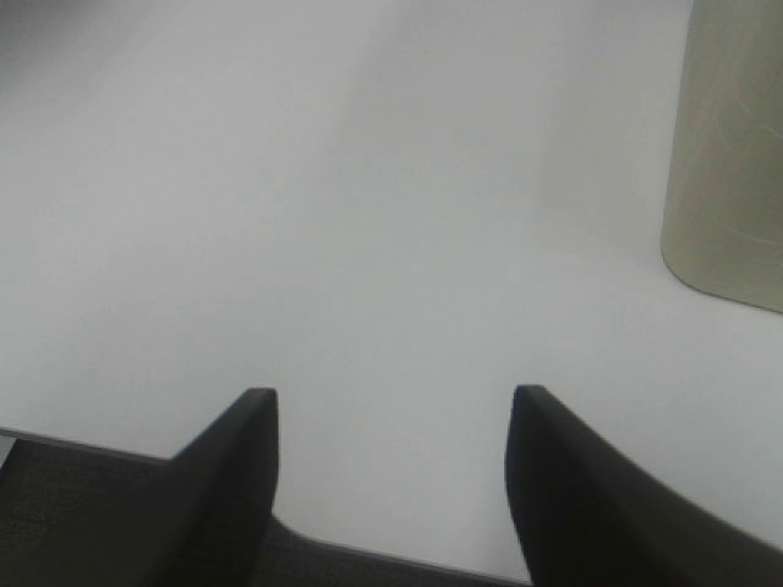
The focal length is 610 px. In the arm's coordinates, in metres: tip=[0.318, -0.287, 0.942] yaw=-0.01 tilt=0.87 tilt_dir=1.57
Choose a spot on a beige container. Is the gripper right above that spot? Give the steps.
Beige container: pixel (727, 147)
Going straight down, the gripper lands at: (385, 541)
Gap right in the image ≈ 0.165 m
Gap up in the image ≈ 0.168 m
Image right, in the arm's axes = (cos(yaw), sin(yaw)) = (cos(-0.01), sin(-0.01)) = (1.000, -0.010)
Image up, in the arm's axes = (-sin(yaw), cos(yaw)) = (0.010, 1.000)
Move = gap right · image right + gap up · image up = 0.165 · (1.000, -0.010) + 0.168 · (0.010, 1.000) = (0.167, 0.166) m
New position = tip + move = (0.318, -0.287) + (0.167, 0.166) = (0.485, -0.121) m
Length of the move = √(0.167² + 0.166²) = 0.235 m
Lined up (within 0.02 m)? 0.235 ≥ 0.02, so no
